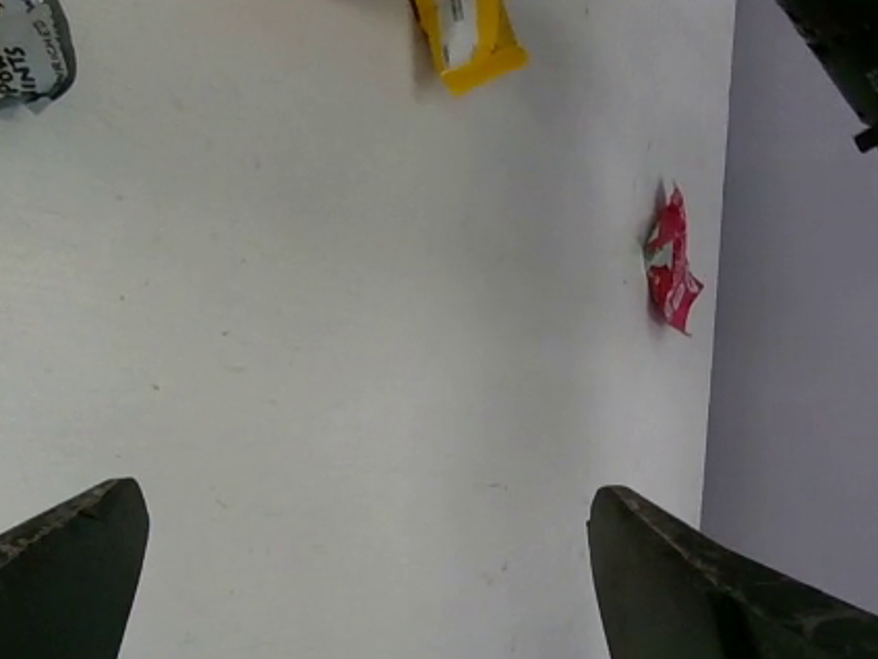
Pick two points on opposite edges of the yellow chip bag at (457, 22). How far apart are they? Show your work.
Real span: about 4.1 cm
Edge pixels: (427, 35), (504, 4)
Apparent span = sqrt((504 - 427)^2 + (35 - 4)^2) = 83 px
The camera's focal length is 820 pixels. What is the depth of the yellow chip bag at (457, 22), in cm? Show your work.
Depth = focal length * real span / apparent span = 820 * 4.1 / 83 = 40.5 cm
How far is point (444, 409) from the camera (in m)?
0.43
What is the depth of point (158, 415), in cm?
30.1
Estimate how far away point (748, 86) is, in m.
0.77
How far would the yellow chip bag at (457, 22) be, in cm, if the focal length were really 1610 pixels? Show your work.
Depth = focal length * real span / apparent span = 1610 * 4.1 / 83 = 79.5 cm
